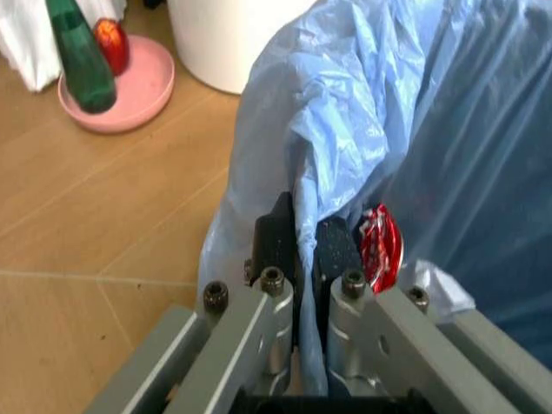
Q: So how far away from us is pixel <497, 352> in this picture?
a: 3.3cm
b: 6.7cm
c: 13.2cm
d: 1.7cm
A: b
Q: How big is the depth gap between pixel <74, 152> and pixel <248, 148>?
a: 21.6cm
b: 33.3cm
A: b
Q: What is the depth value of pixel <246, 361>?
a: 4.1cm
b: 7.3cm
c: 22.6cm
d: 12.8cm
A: b
